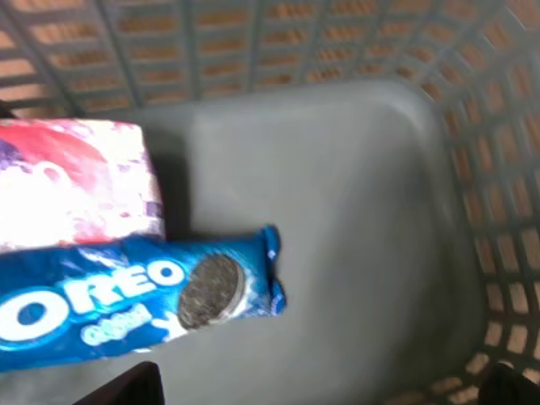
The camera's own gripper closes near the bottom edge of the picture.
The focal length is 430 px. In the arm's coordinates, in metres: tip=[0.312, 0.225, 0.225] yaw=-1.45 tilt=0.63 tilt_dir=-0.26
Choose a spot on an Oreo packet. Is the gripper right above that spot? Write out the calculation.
Oreo packet: at (60, 306)
Where the gripper would land: (237, 319)
Error right in the image ≈ -0.089 m
Error up in the image ≈ 0.012 m
Image right, in the arm's axes = (cos(yaw), sin(yaw)) = (cos(-1.45), sin(-1.45)) = (0.121, -0.993)
Image up, in the arm's axes = (-sin(yaw), cos(yaw)) = (0.993, 0.121)
Move = error right × image right + error up × image up = -0.089 × (0.121, -0.993) + 0.012 × (0.993, 0.121) = (0.001, 0.090) m
New position = tip + move = (0.312, 0.225) + (0.001, 0.090) = (0.313, 0.315) m
Distance to move = √(0.001² + 0.090²) = 0.090 m
Lined up (within 0.02 m)? 0.090 ≥ 0.02, so no
